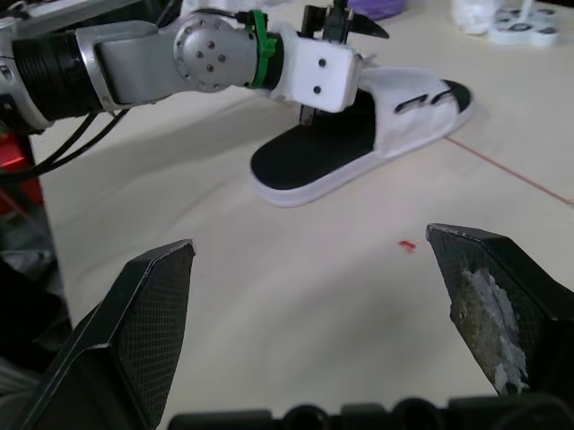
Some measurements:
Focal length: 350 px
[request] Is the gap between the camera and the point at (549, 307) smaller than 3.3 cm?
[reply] No
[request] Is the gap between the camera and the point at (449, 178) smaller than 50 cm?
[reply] Yes
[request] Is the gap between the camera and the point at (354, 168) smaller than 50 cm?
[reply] Yes
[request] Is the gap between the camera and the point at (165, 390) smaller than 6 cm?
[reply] No
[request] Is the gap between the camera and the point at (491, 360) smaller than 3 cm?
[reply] No
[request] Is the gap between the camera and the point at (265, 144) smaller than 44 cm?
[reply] Yes
